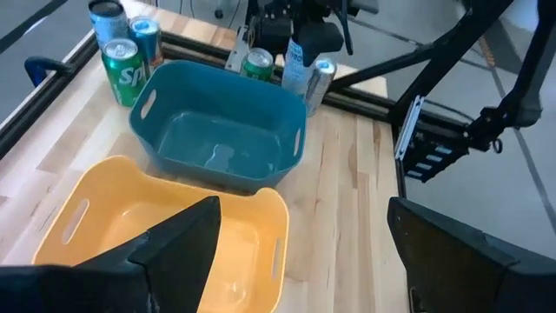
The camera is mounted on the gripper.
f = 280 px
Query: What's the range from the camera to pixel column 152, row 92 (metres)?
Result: 0.494
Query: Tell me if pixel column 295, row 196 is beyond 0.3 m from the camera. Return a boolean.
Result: true
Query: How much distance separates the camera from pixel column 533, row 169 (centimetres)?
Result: 211.5
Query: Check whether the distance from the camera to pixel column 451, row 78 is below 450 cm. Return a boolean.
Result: true
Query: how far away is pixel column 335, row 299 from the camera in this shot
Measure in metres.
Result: 0.463
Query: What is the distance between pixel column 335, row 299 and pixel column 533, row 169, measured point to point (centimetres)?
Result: 247.4
